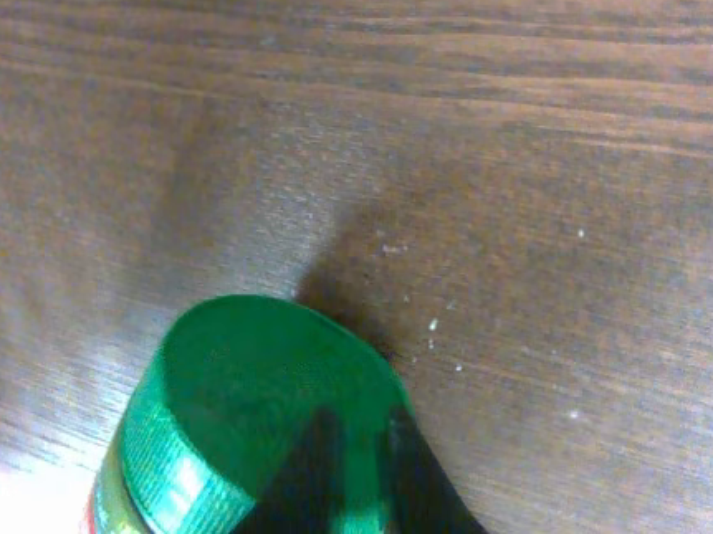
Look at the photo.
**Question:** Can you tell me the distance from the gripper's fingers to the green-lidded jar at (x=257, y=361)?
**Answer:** The green-lidded jar at (x=257, y=361) sits 1.3 in from the gripper's fingertips.

